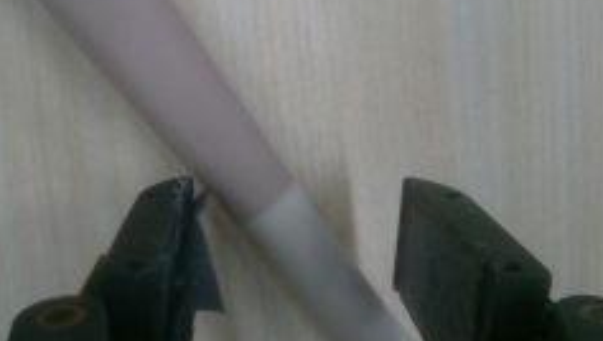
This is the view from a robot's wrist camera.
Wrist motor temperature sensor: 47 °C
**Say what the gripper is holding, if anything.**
The gripper isn't holding anything; its jaws are open.

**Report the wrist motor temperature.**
The wrist motor temperature is 47 °C.

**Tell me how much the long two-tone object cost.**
I can't tell what it cost from the photo.

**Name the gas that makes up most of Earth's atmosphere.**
Nitrogen makes up most of Earth's atmosphere.

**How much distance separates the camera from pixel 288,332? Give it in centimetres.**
13.0

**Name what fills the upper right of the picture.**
A pale, wood-grained surface

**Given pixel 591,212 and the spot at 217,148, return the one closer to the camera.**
spot at 217,148

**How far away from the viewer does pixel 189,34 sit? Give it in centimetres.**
10.8

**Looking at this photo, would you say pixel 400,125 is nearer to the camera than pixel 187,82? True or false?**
False.

